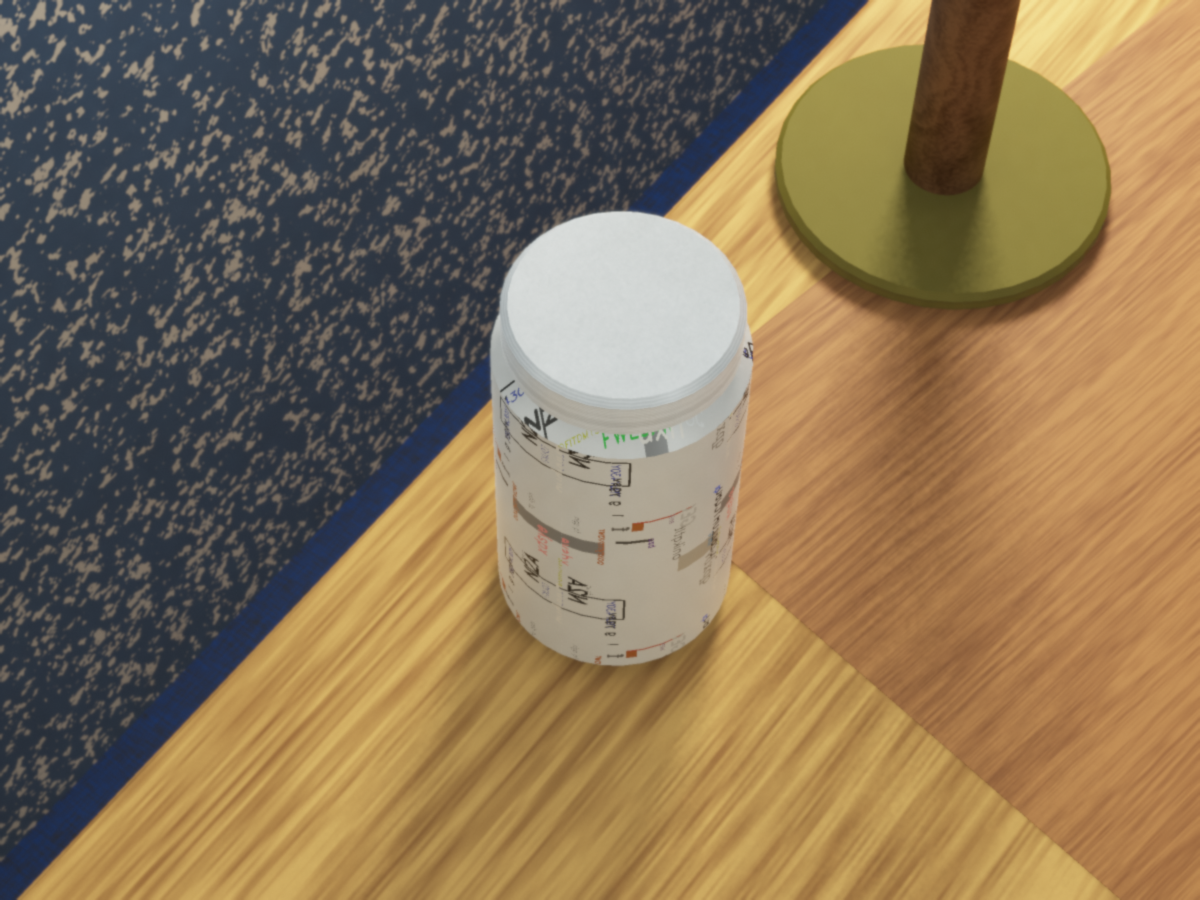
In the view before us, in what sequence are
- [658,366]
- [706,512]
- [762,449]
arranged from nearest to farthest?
1. [658,366]
2. [706,512]
3. [762,449]

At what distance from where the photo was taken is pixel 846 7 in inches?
67.69

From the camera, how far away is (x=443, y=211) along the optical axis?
139.3 cm

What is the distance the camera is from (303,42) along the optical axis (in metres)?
1.17

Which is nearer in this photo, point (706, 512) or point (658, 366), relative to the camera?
point (658, 366)

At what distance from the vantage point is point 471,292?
4.860 ft

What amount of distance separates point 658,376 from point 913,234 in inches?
8.37

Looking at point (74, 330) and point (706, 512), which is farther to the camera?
point (74, 330)

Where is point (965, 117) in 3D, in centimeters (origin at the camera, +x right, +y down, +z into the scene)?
(11.5, -10.5, 78.7)

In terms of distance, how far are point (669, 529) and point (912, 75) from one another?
251 millimetres

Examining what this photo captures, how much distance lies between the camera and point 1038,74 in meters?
0.85

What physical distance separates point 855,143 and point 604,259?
0.697 feet

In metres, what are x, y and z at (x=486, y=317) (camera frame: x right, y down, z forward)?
(-0.069, -0.080, 1.519)

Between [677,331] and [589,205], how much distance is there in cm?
94.0

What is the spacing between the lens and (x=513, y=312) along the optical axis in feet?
2.08

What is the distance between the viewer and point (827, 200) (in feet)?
2.68

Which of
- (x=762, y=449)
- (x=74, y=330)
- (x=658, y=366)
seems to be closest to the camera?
(x=658, y=366)

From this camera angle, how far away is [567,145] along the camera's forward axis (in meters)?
1.49

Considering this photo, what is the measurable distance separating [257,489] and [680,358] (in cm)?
78.5

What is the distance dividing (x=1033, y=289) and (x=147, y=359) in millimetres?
540

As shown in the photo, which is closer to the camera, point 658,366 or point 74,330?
point 658,366

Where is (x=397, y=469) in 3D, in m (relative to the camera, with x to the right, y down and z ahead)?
(-0.122, 0.012, 1.502)

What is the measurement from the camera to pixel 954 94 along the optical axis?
779mm
